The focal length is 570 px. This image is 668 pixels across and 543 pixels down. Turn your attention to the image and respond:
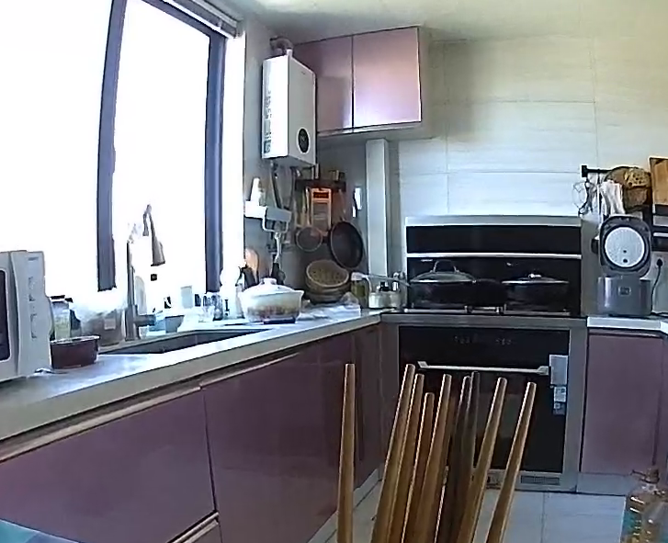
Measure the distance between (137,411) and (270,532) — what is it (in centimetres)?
66.8

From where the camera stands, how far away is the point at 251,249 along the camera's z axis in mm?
2375

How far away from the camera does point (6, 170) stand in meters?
1.42

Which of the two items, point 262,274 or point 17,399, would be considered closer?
point 17,399

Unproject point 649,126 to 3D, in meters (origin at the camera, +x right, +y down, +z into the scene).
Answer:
(1.572, -0.843, 2.540)

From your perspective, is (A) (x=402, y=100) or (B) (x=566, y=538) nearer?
(B) (x=566, y=538)

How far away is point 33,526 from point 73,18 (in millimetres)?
1623

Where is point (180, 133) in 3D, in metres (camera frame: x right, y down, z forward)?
(-0.649, -0.609, 2.305)

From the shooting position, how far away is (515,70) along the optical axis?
277.2 cm

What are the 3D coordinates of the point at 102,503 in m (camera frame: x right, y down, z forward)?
(-0.411, 0.376, 0.856)

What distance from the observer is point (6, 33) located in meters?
1.38

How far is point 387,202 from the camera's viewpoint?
2929 mm

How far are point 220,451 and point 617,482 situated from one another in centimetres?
174.0

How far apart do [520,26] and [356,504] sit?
243.1cm

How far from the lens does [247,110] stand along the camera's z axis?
2519 mm

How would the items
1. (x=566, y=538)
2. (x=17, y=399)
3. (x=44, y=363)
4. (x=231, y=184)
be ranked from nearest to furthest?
(x=17, y=399) → (x=44, y=363) → (x=566, y=538) → (x=231, y=184)

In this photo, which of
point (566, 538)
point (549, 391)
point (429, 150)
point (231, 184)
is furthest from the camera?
point (429, 150)

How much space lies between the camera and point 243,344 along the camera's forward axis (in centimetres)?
141.3

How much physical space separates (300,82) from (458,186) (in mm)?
962

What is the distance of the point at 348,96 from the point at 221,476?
83.12 inches

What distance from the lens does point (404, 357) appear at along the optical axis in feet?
7.86

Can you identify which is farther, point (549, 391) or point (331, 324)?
point (549, 391)

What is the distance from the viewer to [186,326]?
1.89m
